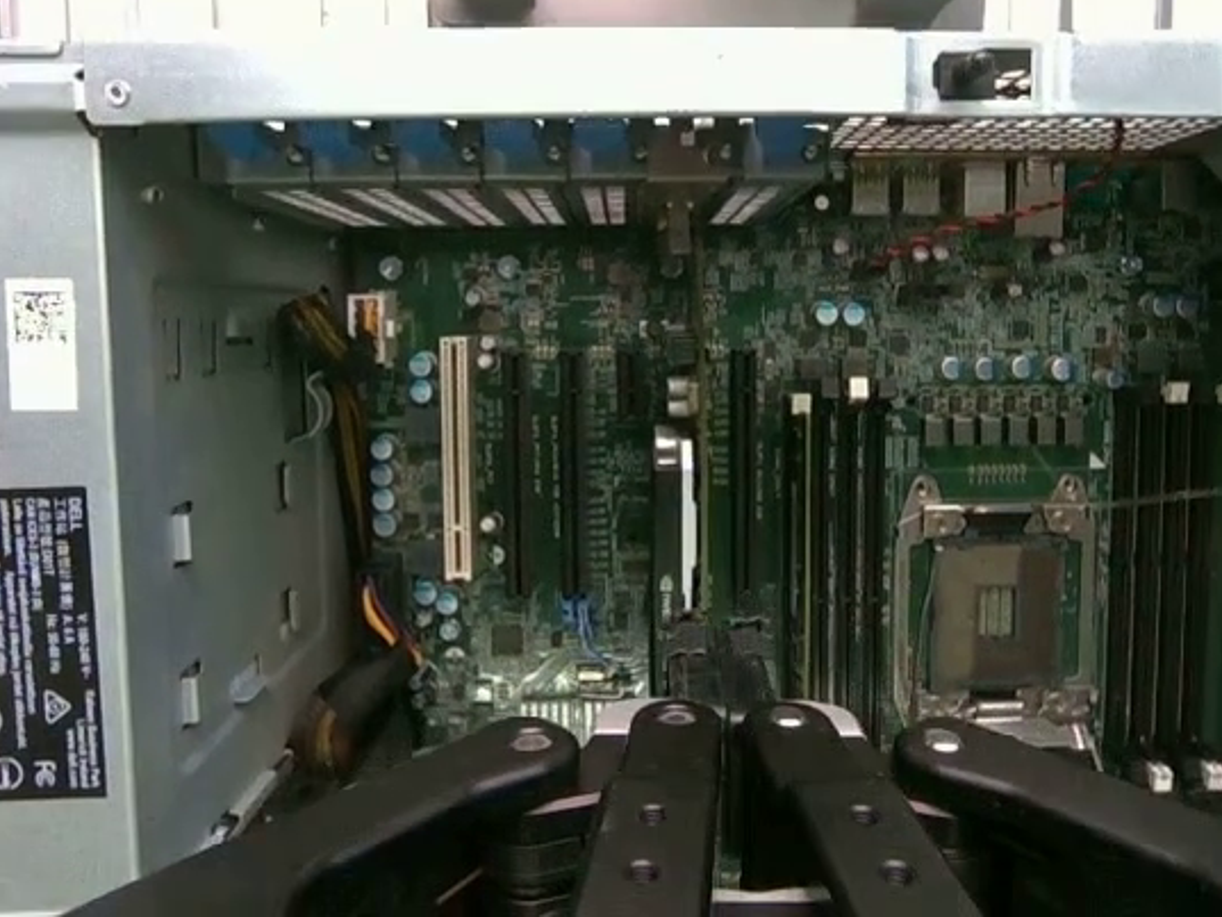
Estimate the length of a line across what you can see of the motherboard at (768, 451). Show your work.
Physical size ≈ 27.6 cm
Edges: (372, 453), (1125, 451)
Apparent size = √((1125 − 372)² + (453 − 451)²) = 753 px
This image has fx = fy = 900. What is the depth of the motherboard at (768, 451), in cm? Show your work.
Depth = focal length × physical size / apparent size = 900 × 27.6 / 753 = 33.0 cm
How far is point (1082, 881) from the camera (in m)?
0.09
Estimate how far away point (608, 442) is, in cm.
32.8
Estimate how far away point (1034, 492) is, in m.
0.33
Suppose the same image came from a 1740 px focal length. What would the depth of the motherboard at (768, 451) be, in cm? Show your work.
Depth = focal length × physical size / apparent size = 1740 × 27.6 / 753 = 63.8 cm
